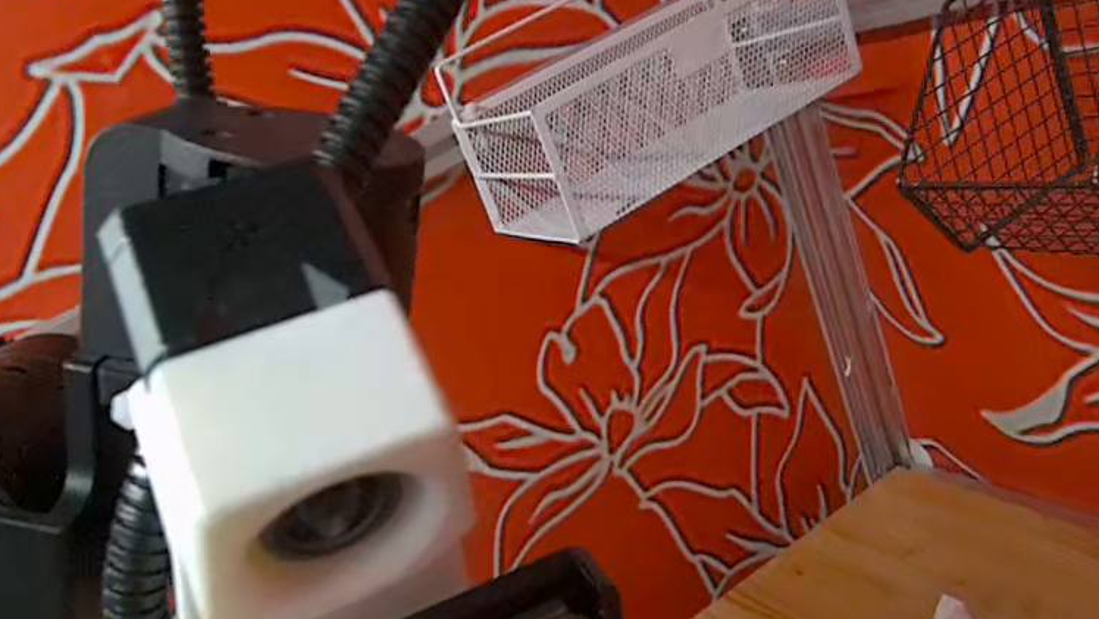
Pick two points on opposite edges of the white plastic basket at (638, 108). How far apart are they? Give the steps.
Real size ≈ 28.4 cm
Opposite edges: (479, 191), (846, 10)
Size in the image = √((846 - 479)² + (191 - 10)²) = 409 px
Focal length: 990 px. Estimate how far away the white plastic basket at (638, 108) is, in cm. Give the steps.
Distance = focal length × real size / size in the image = 990 × 28.4 / 409 = 68.7 cm
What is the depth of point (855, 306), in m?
0.909
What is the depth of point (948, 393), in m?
0.865
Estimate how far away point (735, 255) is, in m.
0.878
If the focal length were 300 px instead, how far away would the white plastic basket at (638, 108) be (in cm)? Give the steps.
Distance = focal length × real size / size in the image = 300 × 28.4 / 409 = 20.8 cm
